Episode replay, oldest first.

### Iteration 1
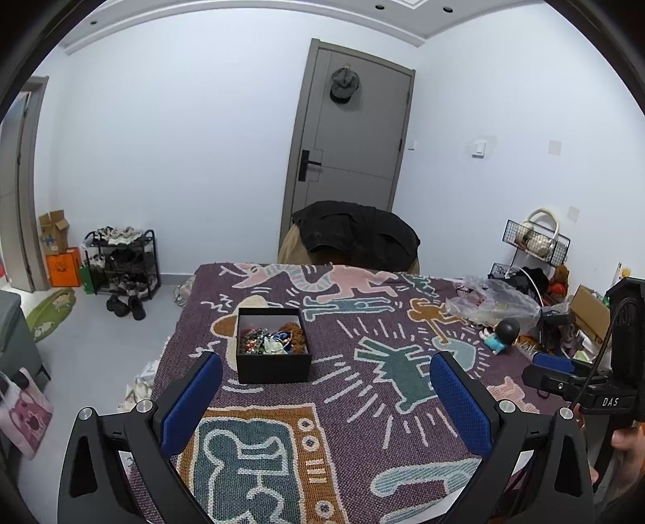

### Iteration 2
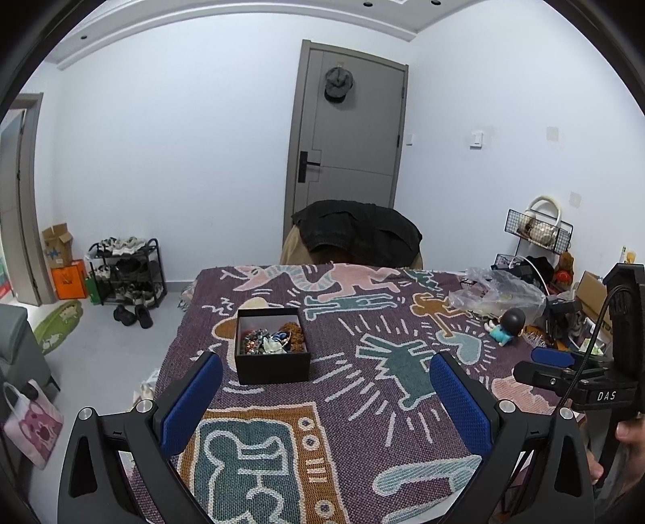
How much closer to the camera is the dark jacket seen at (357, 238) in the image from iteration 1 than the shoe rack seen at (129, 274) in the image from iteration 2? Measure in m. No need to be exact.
0.55 m.
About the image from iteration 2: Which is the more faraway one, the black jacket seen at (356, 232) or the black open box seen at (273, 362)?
The black jacket.
